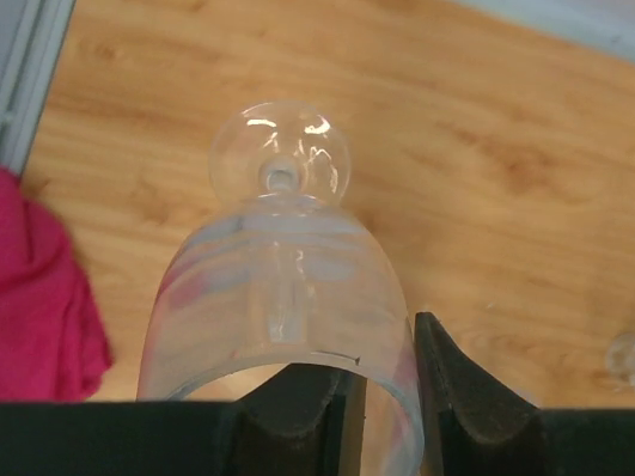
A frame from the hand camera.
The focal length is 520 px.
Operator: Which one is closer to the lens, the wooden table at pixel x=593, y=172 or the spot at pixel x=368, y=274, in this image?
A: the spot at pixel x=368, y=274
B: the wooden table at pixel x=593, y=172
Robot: A: the spot at pixel x=368, y=274
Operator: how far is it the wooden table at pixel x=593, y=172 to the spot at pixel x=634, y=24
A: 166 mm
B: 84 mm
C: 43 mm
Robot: A: 166 mm
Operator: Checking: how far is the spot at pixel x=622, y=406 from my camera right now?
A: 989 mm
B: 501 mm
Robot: B: 501 mm
